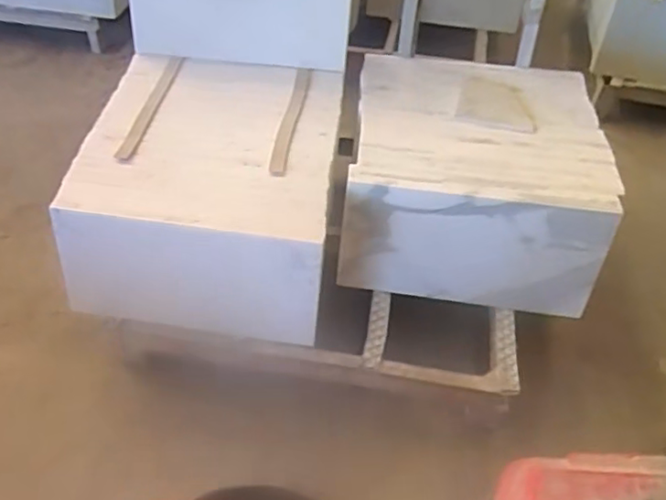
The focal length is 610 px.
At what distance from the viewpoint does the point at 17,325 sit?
1.765 meters

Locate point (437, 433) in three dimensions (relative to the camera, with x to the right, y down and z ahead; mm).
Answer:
(259, 456, 1528)

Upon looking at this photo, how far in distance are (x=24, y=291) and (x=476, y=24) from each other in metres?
1.991

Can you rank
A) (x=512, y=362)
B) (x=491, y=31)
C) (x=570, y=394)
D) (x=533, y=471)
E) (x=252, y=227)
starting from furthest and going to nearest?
(x=491, y=31) > (x=570, y=394) > (x=512, y=362) > (x=252, y=227) > (x=533, y=471)

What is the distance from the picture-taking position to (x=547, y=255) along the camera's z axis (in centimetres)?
147.7

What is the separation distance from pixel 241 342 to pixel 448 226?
586 mm

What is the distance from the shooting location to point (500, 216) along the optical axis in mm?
1432

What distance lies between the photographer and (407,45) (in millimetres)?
1873

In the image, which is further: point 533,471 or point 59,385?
point 59,385

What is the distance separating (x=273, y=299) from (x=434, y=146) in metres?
0.546

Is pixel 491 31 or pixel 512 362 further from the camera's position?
pixel 491 31

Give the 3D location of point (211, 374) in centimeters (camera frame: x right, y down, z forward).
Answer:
(-31.8, 32.5, 156.9)

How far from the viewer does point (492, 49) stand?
8.445 feet

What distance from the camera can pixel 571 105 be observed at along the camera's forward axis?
5.322ft

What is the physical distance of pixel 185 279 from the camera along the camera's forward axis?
1423 millimetres

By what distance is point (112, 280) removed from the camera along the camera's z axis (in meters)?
1.457

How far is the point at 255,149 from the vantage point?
4.934 ft

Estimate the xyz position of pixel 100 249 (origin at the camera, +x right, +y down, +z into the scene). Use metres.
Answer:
(-0.555, -0.001, 1.410)

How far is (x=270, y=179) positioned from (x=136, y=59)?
717 millimetres

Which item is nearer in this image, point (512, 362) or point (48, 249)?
point (512, 362)

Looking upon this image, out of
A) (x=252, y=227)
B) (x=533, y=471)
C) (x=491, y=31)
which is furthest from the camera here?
(x=491, y=31)

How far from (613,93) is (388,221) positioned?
1.394 metres

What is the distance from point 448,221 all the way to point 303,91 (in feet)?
1.792
